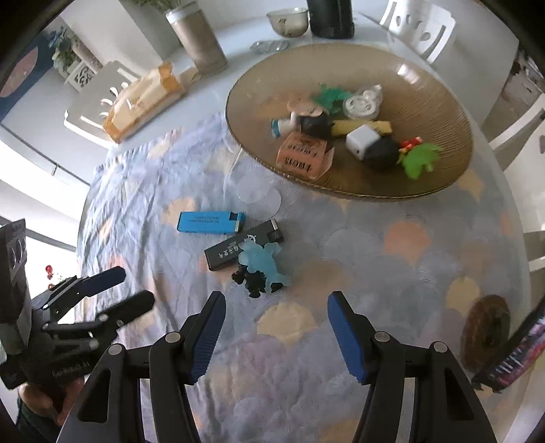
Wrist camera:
* **depth of the cloth at pixel (374,273):** 17.8 centimeters.
* **the bowl at pixel (259,85) distance to camera:** 21.1 centimeters.
* **distance between the bowl at pixel (259,85) and the blue lighter at pixel (211,222):** 18.2 centimeters.
* **direct distance the surface at (182,172)–the cloth at pixel (374,273):** 26.6 centimeters.
* **the surface at (411,94) depth (from camera):** 17.7 centimeters.
* **the blue lighter at pixel (211,222) range from camera:** 21.5 centimeters.
* **depth at the surface at (310,318):** 18.0 centimeters.
